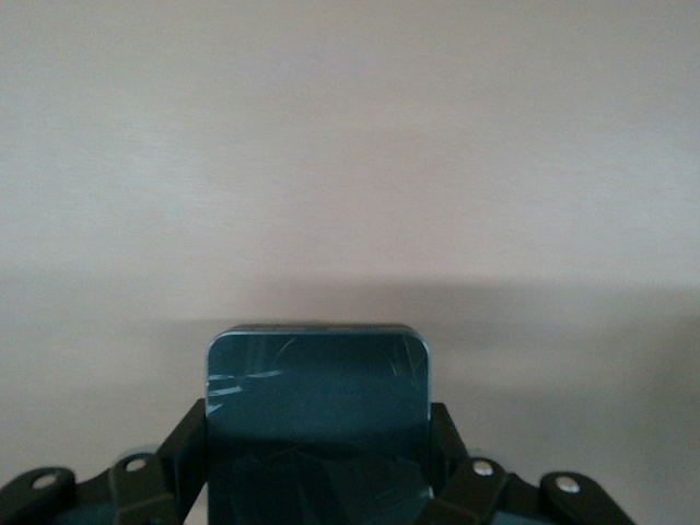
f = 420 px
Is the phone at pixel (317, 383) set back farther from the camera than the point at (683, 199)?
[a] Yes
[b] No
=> b
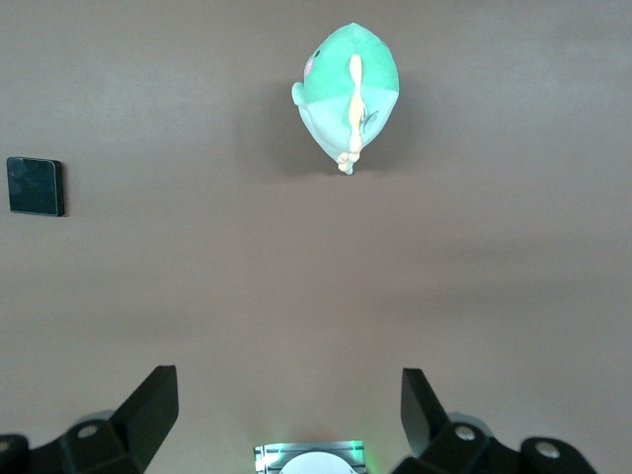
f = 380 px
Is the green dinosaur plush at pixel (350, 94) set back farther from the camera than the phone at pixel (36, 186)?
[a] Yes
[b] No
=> b
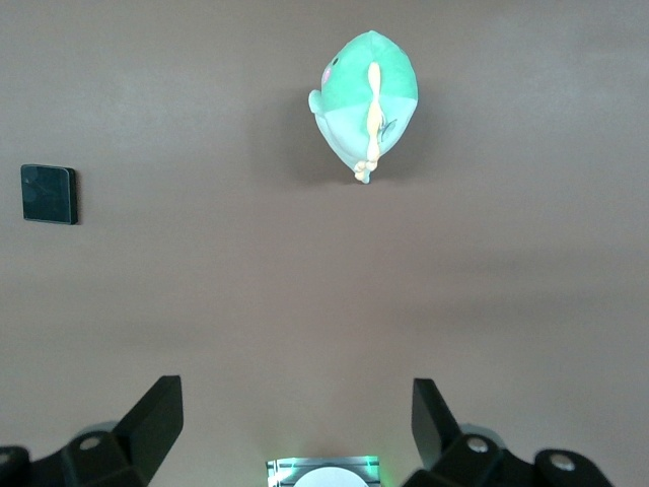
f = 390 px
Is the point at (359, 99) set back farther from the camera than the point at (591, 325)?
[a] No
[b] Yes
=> a
